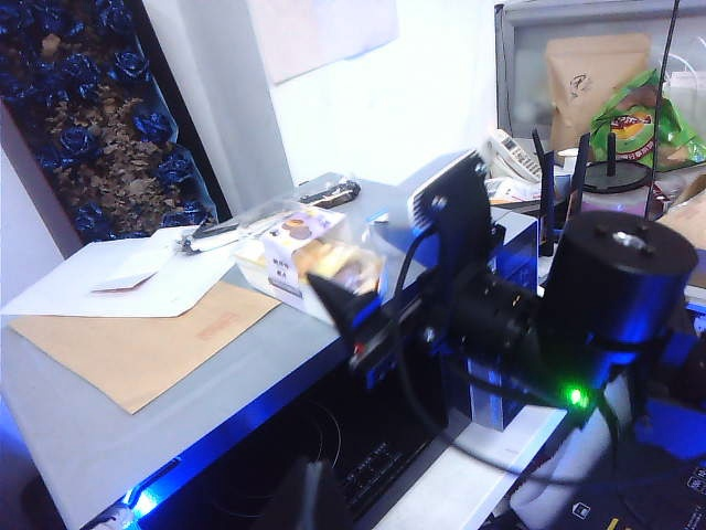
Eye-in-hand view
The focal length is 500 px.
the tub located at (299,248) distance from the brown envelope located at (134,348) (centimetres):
16.0
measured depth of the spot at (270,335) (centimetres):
39.2
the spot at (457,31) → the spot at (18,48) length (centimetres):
74.1
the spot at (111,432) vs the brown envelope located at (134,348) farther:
brown envelope located at (134,348)
